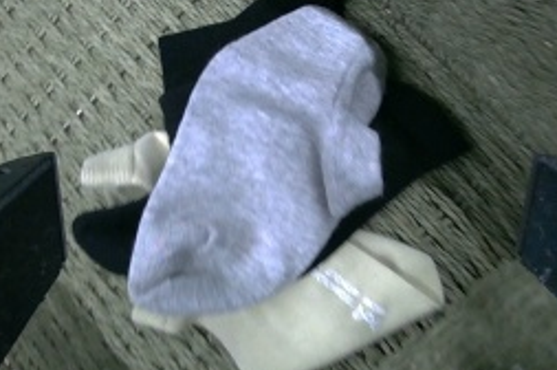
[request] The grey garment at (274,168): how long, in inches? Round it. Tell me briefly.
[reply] The maximum extent of the grey garment at (274,168) is roughly 5 inches.
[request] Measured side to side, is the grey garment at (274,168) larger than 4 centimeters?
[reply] yes
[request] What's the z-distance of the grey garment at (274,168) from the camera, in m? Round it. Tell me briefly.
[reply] The depth of the grey garment at (274,168) is 0.18 meters.
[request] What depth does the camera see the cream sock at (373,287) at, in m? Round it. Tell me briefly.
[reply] Looking through the camera, the cream sock at (373,287) is about 0.20 meters away.
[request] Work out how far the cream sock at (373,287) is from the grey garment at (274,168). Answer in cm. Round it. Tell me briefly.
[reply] The distance from the cream sock at (373,287) to the grey garment at (274,168) is 7 centimeters.
